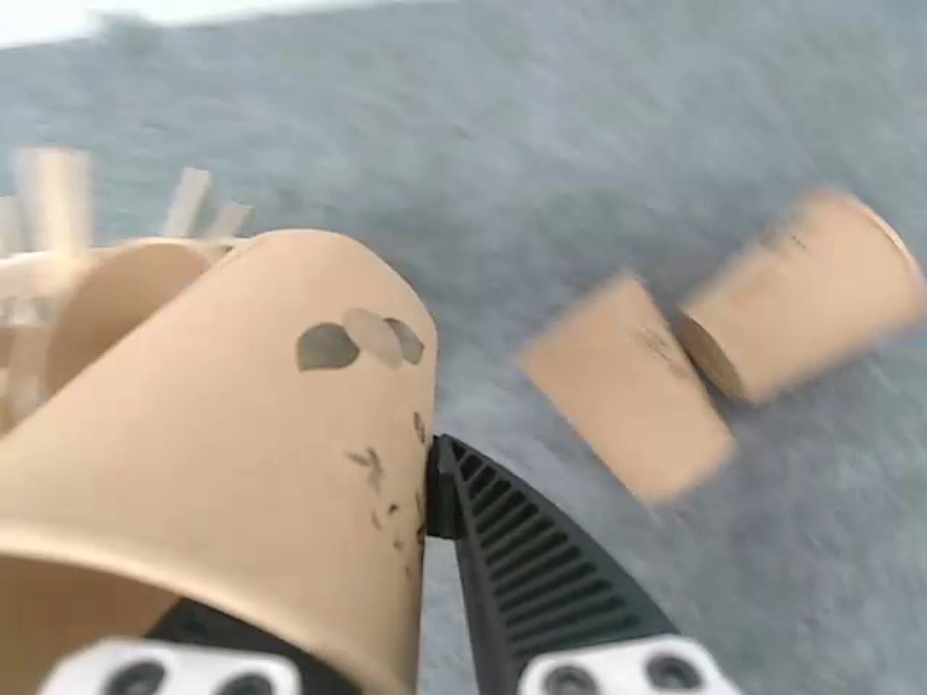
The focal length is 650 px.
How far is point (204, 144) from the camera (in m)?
0.400
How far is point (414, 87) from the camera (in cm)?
39.9
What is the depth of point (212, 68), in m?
0.413
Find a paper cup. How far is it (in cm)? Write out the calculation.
Position in the image: (813, 293)
Endpoints: (751, 246), (846, 357)
Size in the image = sqrt((846 - 751)**2 + (357 - 246)**2) = 146 px
True size ~ 6.8 cm
Distance = focal length * true size / size in the image = 650 * 6.8 / 146 = 30.3 cm
